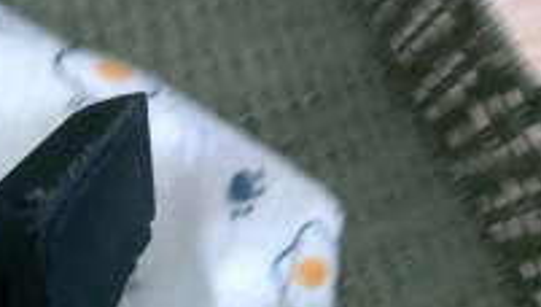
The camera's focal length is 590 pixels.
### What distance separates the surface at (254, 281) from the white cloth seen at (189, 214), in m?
That's roughly 0.030 m.

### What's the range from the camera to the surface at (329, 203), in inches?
I'd say 8.2 in.

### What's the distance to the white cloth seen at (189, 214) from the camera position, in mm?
Roughly 181 mm.

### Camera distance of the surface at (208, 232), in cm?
I'd estimate 18.5 cm.

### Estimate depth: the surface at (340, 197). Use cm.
Maybe 22.7 cm.

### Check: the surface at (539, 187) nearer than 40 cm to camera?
yes

